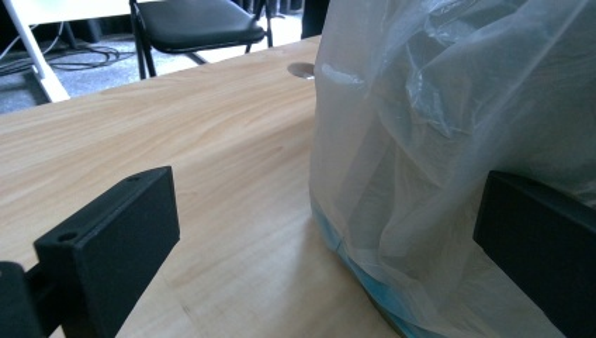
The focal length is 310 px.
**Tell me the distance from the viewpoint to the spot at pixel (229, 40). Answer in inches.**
37.1 inches.

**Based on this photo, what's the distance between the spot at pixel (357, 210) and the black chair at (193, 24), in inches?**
38.0 inches.

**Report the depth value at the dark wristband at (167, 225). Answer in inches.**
There isn't a dark wristband in this view.

